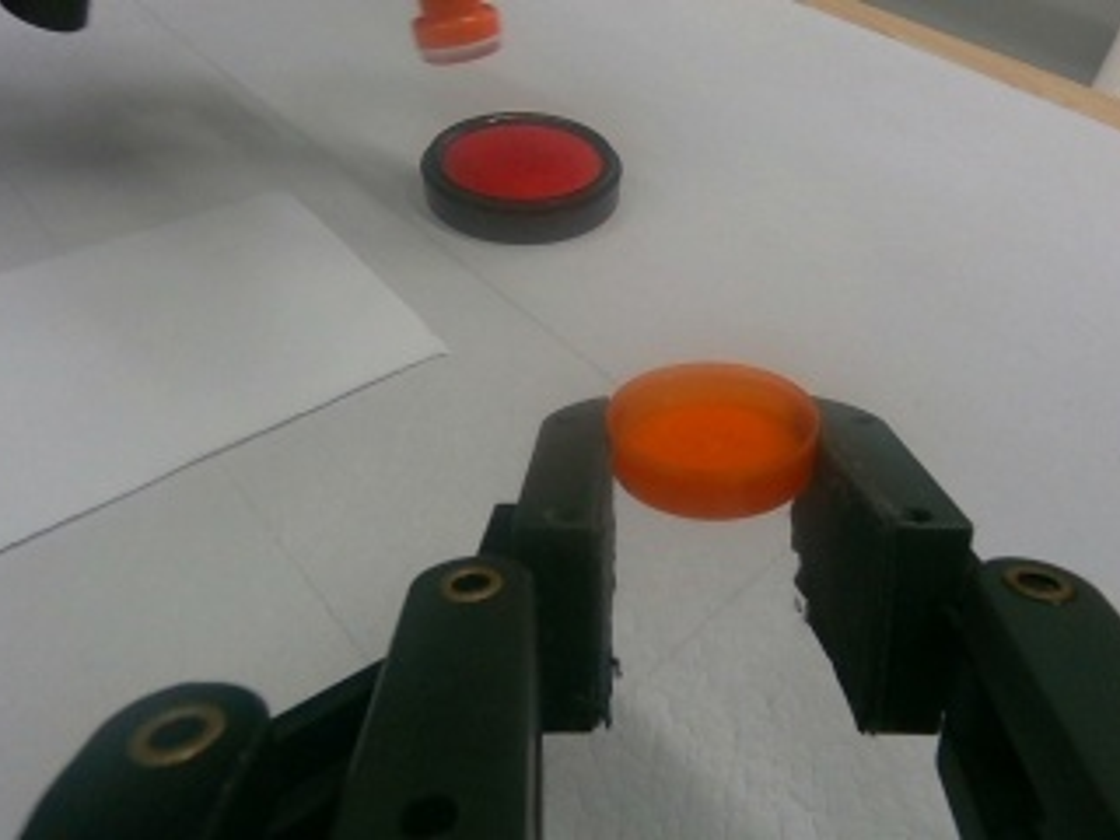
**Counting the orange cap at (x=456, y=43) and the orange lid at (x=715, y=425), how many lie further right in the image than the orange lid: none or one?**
None.

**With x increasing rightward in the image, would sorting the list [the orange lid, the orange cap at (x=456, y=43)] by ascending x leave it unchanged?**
No.

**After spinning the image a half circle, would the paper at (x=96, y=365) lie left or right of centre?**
Right.

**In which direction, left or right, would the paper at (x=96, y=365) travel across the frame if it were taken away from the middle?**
Left.

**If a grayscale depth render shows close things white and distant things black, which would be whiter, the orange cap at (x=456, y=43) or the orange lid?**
The orange lid.

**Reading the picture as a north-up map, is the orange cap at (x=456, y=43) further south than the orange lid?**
No.

